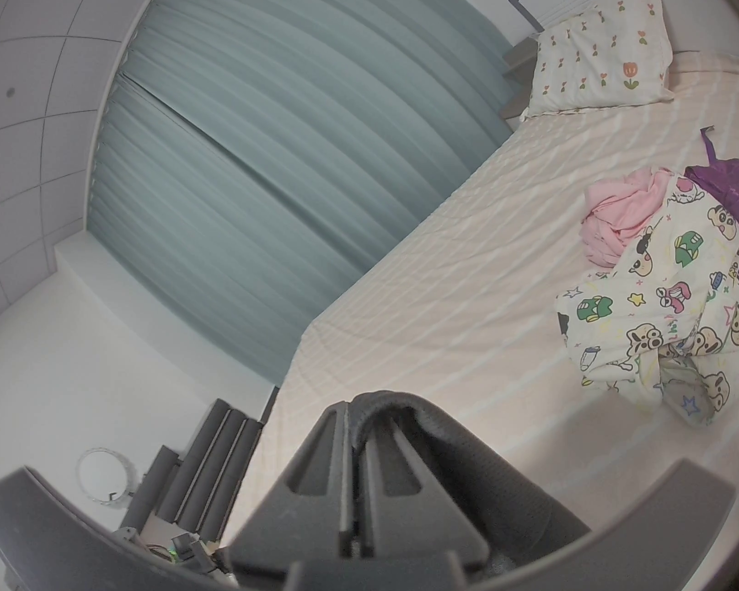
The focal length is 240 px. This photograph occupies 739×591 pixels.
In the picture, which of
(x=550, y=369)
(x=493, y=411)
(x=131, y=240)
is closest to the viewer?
(x=550, y=369)

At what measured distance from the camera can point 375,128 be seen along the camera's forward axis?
1.107 meters

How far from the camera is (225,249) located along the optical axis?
156.3 cm

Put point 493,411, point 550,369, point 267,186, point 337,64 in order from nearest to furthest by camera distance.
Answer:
point 550,369 → point 493,411 → point 337,64 → point 267,186

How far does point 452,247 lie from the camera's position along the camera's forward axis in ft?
2.364

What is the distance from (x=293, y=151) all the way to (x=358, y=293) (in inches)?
35.69

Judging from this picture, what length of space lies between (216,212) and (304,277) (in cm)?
80.0

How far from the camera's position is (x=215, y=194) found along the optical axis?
4.363 feet

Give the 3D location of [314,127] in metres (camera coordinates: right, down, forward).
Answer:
(-0.289, -0.929, 1.110)

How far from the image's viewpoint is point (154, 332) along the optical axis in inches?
67.60

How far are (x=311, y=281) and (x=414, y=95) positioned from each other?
1.341 meters

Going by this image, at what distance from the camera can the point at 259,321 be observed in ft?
6.374

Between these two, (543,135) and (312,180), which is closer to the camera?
(543,135)

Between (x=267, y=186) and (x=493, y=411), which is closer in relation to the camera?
(x=493, y=411)

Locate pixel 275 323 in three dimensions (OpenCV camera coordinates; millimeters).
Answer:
(-807, 245, 1935)

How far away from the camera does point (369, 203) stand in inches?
52.81

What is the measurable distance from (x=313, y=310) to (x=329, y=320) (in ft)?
2.119

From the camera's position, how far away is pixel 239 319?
1.945 metres

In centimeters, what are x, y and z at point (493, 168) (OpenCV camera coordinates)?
(50.0, -49.1, 80.8)

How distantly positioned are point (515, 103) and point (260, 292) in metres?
2.133

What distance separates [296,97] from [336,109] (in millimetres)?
244

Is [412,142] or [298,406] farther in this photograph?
[412,142]

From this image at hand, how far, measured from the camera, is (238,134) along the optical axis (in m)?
1.119
